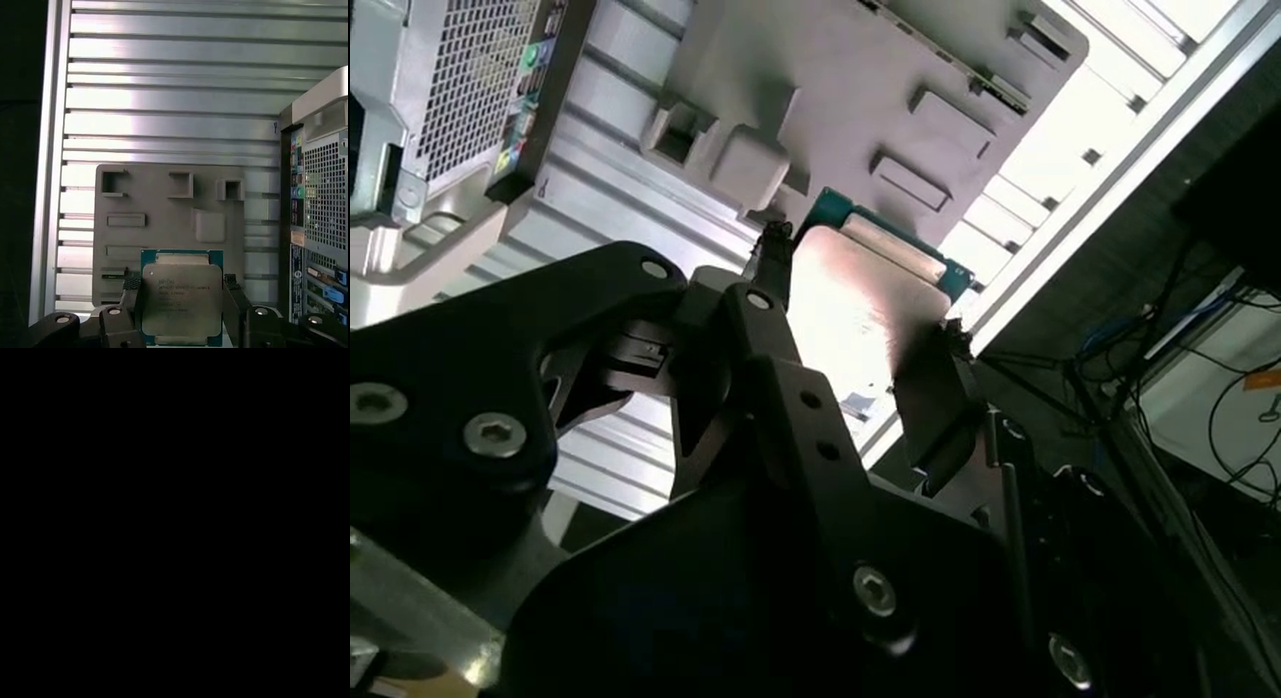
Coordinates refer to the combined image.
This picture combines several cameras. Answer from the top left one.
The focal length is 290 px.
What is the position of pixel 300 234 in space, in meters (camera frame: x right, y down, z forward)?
(0.167, 0.079, 0.380)

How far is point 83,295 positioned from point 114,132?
0.246 metres

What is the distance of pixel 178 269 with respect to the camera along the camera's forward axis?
151 millimetres

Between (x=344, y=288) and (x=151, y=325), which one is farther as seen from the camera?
(x=344, y=288)

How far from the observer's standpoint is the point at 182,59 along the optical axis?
0.446 meters

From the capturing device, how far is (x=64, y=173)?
428 mm

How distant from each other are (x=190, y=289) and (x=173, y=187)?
27.5 cm

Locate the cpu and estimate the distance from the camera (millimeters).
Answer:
[180,297], 151 millimeters

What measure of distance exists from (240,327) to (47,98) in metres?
0.426

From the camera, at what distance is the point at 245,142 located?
0.440 m

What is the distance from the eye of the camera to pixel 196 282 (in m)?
0.151

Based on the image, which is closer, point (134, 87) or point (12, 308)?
point (134, 87)

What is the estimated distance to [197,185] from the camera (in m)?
0.425

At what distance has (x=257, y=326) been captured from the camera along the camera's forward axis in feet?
0.330

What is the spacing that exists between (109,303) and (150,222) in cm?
12.3

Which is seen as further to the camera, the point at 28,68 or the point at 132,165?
the point at 28,68

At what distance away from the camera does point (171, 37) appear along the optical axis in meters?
0.449

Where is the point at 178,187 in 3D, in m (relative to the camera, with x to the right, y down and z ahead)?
(0.006, 0.020, 0.423)
